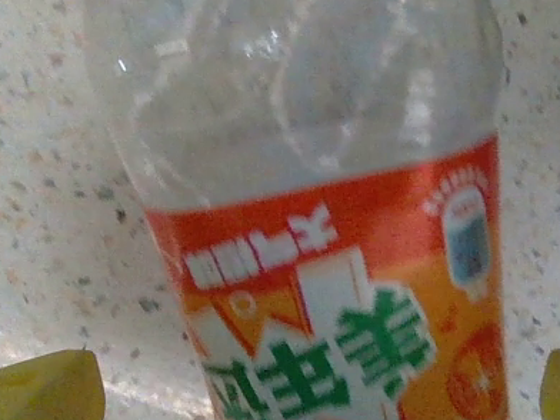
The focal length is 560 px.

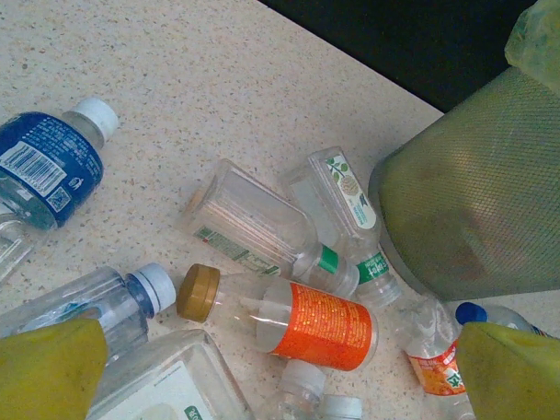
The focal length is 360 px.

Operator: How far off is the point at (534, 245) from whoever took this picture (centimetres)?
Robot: 31.4 centimeters
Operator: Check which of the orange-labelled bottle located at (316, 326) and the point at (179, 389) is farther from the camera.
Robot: the orange-labelled bottle located at (316, 326)
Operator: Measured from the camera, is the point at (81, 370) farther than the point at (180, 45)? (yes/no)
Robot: no
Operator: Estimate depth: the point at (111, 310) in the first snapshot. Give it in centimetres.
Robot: 12.6 centimeters
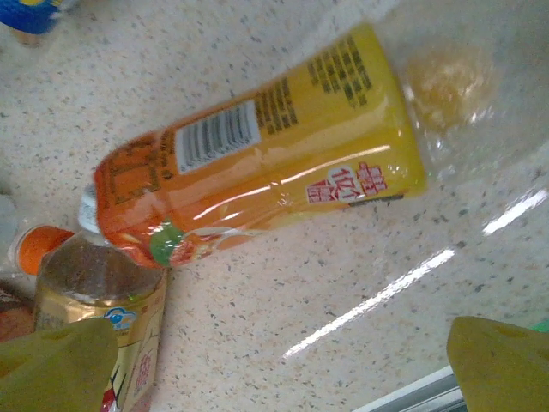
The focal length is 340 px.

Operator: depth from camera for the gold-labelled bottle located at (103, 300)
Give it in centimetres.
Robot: 15.9 centimeters
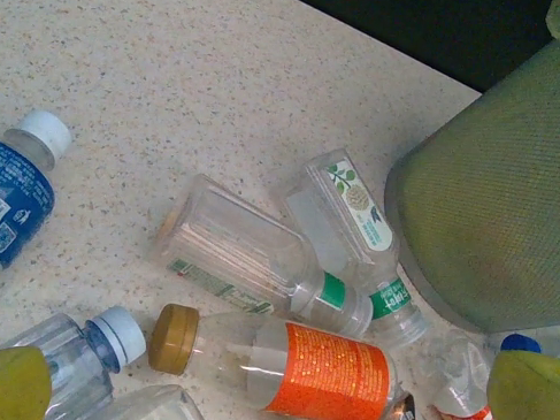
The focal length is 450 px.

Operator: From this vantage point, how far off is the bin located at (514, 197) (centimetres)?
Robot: 34.0 centimeters
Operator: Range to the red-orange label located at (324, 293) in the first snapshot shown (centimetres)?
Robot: 7.0 centimeters
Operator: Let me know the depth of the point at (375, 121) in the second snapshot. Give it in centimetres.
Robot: 53.1 centimeters
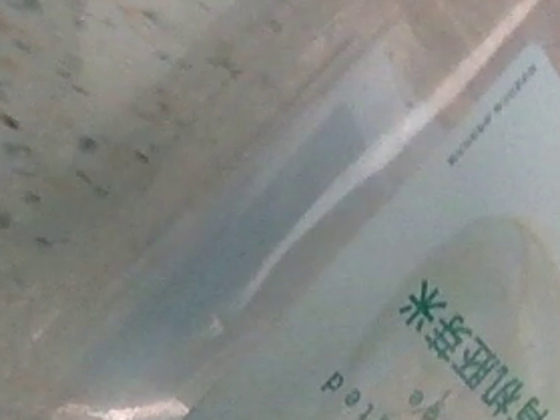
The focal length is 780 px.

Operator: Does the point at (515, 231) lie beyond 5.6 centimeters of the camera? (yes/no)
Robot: yes
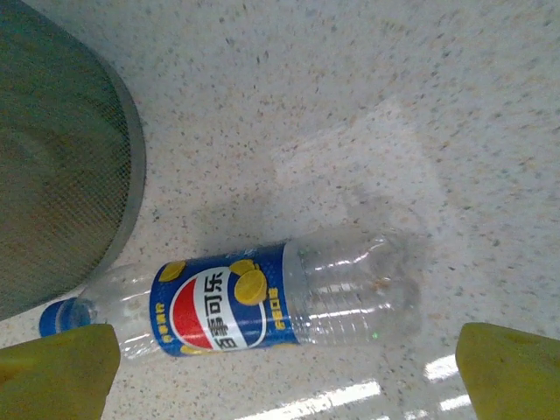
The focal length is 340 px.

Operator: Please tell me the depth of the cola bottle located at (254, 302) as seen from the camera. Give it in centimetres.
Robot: 16.9 centimeters
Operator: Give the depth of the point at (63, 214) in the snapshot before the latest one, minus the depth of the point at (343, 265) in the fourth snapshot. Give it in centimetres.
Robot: -21.0 centimeters
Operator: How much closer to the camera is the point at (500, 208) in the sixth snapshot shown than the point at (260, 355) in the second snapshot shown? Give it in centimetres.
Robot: 10.0 centimeters
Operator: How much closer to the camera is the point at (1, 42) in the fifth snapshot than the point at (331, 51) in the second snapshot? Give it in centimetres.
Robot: 40.7 centimeters
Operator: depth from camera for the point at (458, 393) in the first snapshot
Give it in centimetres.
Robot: 7.4 centimeters
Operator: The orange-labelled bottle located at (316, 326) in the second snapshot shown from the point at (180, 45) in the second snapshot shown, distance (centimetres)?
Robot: 31.0 centimeters
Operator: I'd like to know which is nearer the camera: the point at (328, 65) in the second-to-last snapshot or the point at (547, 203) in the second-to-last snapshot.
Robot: the point at (547, 203) in the second-to-last snapshot
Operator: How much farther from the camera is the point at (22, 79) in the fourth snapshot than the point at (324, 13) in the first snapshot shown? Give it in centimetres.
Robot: 24.1 centimeters
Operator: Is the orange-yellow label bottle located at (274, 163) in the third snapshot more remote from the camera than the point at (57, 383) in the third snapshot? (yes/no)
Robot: yes
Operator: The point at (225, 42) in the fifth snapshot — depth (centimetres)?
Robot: 14.1 centimeters
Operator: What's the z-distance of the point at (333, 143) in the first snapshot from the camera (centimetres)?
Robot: 6.7 centimeters
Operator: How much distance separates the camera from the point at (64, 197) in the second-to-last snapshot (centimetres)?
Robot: 13.7 centimeters
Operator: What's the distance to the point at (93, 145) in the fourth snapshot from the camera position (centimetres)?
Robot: 31.6 centimeters
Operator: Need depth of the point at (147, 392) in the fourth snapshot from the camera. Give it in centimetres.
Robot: 23.8 centimeters
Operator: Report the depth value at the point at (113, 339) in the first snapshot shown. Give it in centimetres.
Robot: 12.7 centimeters
